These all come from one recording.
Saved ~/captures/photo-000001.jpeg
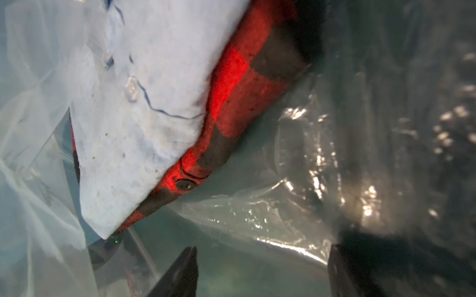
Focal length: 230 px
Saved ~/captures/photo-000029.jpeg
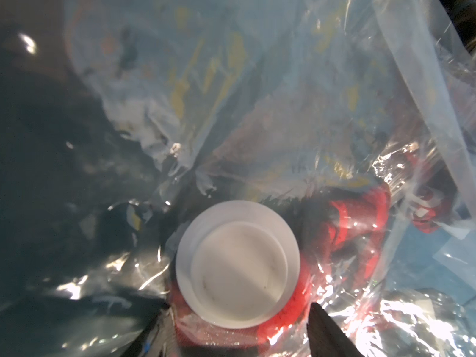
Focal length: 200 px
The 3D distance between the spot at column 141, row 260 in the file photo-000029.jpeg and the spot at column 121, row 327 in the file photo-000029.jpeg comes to 26 mm.
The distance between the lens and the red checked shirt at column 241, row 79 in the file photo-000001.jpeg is 78 mm.
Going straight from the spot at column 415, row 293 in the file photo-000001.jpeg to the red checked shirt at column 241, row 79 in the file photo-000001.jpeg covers 85 mm.
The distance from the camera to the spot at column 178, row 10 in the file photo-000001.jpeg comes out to 72 mm.
